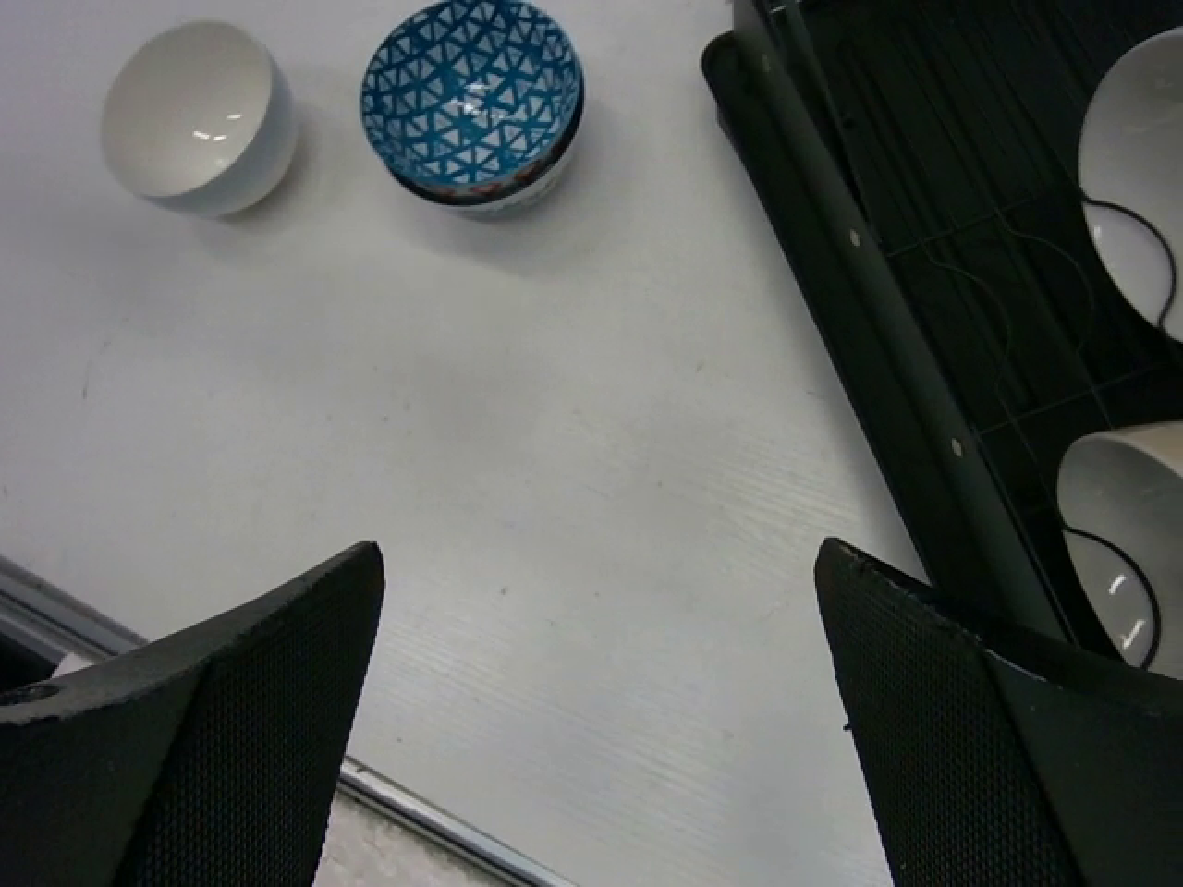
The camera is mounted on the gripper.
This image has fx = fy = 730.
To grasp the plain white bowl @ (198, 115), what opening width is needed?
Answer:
11.5 cm
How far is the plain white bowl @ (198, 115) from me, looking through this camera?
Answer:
45.2 cm
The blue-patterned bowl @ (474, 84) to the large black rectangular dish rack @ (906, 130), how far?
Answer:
24.3 cm
